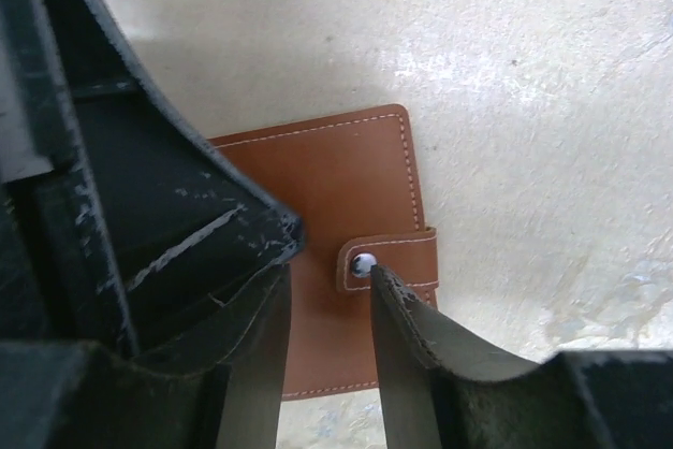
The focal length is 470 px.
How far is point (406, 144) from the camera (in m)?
0.170
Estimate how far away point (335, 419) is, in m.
0.204
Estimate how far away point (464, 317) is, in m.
0.192
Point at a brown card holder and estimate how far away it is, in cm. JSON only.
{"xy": [331, 162], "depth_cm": 16.7}
